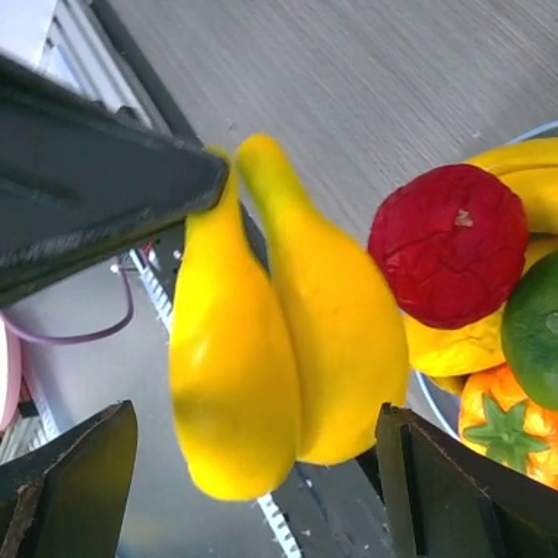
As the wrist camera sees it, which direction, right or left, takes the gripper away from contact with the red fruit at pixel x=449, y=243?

left

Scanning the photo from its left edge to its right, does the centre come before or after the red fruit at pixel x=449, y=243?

before

